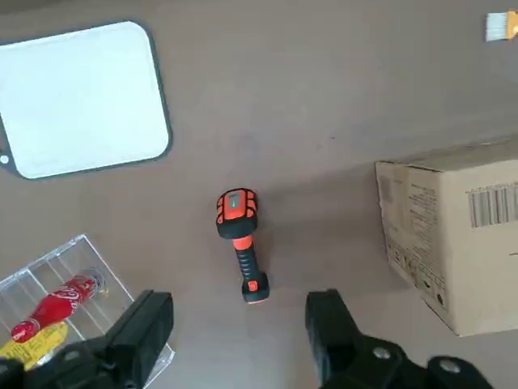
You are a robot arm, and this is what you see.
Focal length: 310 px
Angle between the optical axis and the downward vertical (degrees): 10 deg
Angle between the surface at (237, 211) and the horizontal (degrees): 63 deg
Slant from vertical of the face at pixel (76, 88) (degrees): 90 deg
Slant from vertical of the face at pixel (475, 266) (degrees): 88 deg
